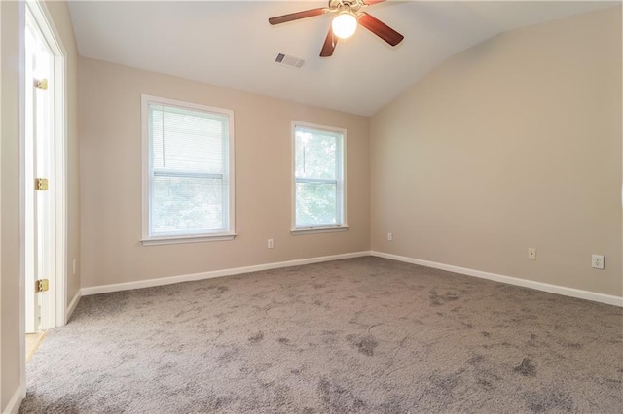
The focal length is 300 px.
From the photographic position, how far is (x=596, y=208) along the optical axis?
2.79 m

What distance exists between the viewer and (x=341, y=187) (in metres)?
4.71

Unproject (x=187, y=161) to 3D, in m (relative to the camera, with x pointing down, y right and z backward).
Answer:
(-0.51, -1.41, -3.43)

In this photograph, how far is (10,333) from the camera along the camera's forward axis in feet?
4.11

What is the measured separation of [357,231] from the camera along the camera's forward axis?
491cm

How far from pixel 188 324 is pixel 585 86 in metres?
4.06

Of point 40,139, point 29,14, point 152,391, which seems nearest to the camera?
point 152,391

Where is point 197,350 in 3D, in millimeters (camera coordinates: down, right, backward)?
(879, -700, -1850)

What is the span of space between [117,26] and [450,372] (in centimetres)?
366

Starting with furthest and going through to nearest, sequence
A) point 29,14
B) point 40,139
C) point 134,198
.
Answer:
1. point 134,198
2. point 40,139
3. point 29,14

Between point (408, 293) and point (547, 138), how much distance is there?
6.96 feet

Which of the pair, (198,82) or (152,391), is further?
(198,82)

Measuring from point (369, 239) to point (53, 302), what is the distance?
4045 millimetres

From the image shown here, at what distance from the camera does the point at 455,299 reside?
2803 millimetres

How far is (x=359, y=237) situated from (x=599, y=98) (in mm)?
3221

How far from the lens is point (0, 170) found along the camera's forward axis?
116 cm

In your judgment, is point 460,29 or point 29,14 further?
point 460,29

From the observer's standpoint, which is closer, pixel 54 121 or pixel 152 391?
pixel 152 391

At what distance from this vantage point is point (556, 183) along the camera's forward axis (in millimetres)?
3012

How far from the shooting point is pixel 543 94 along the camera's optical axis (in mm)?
3088

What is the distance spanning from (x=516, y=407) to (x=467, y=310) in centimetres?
126

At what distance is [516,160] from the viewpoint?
3293mm

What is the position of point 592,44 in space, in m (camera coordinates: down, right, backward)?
(-1.50, 2.59, -2.79)
